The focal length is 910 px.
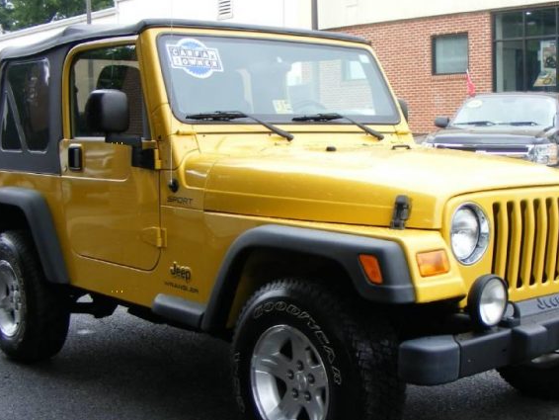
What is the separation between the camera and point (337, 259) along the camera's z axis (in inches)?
140

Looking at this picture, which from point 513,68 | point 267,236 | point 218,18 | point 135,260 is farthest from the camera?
point 218,18

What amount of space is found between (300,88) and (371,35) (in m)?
21.0

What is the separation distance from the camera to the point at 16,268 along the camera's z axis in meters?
5.72

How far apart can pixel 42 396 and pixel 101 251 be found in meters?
0.94

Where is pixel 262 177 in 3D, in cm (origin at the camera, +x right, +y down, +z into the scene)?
(-8, -15, 414)

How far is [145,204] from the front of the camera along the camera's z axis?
475cm

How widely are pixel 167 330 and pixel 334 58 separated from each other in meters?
2.59

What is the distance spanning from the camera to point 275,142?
15.9 feet

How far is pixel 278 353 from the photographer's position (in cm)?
398

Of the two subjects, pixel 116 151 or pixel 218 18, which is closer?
pixel 116 151

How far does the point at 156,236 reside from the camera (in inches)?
184

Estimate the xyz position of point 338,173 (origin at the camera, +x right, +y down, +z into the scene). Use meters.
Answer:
(0.26, -0.16, 3.95)

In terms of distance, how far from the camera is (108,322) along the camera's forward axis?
23.6 ft

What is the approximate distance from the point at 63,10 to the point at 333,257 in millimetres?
61315

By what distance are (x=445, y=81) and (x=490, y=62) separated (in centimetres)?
140

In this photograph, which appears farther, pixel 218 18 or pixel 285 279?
pixel 218 18

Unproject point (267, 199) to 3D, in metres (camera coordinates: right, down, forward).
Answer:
(-0.06, -0.05, 4.09)

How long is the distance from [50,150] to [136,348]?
5.29 feet

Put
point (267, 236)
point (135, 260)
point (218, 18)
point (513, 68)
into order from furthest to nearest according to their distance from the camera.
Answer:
point (218, 18)
point (513, 68)
point (135, 260)
point (267, 236)

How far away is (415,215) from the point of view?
364cm

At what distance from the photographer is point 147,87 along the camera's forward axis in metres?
4.74

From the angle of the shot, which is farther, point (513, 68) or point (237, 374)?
point (513, 68)
